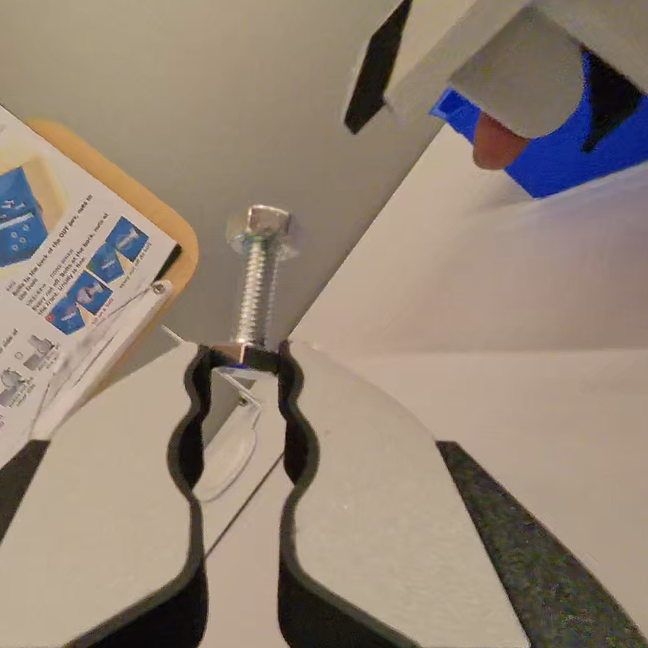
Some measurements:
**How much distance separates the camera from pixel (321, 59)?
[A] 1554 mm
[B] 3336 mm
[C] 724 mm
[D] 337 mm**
C

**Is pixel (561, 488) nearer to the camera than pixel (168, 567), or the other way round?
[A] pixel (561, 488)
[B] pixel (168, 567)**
B

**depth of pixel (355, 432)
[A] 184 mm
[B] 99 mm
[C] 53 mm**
B

